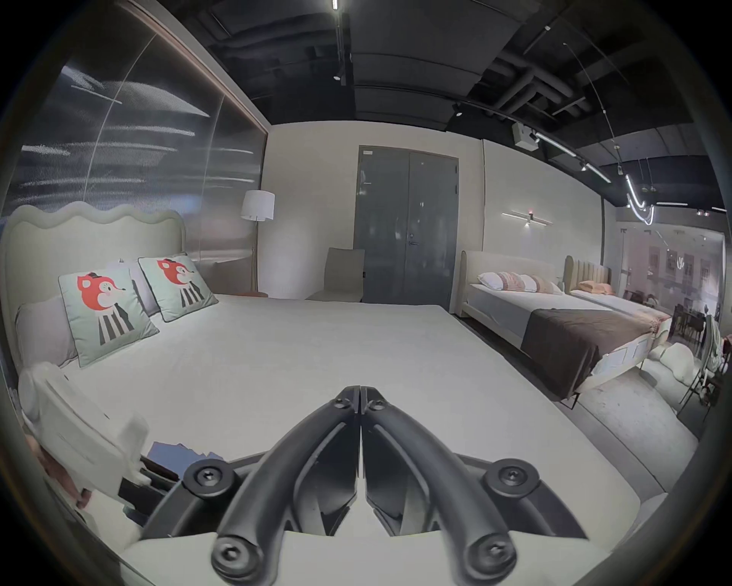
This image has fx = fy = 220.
<question>Tell me which of point (210, 255) and point (371, 355) sits nearer to the lens.</question>
<answer>Point (371, 355)</answer>
<question>Taking 83 centimeters as the threshold, is point (520, 417) beyond it from the camera? (yes/no)</question>
<answer>No</answer>
<question>Measure how much further back point (424, 300) is relative to point (422, 341). Use centimetres.</question>
<answer>Approximately 221 centimeters</answer>
<question>Determine whether point (458, 220) is positioned at a distance of less than 200 centimeters from the camera. (yes/no)</question>
<answer>No</answer>
<question>How much distance separates the camera from point (445, 240) (centimetres)?</question>
<answer>Approximately 286 centimeters</answer>
<question>Work out how far point (422, 341) is from point (424, 300). Use centimetres.</question>
<answer>Approximately 229 centimeters</answer>
<question>Give the 3D distance separating point (445, 240) and point (371, 355). Use centimetres.</question>
<answer>Approximately 261 centimeters</answer>
